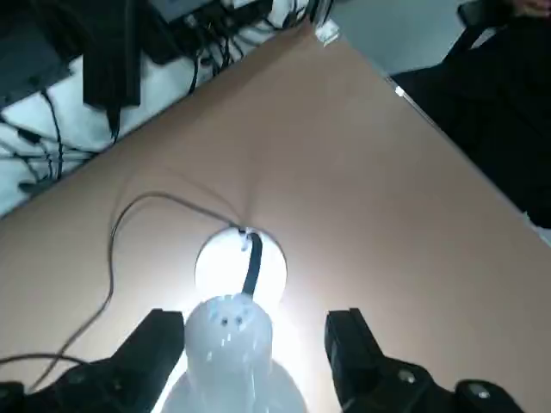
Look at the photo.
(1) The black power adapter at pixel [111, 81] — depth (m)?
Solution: 0.514 m
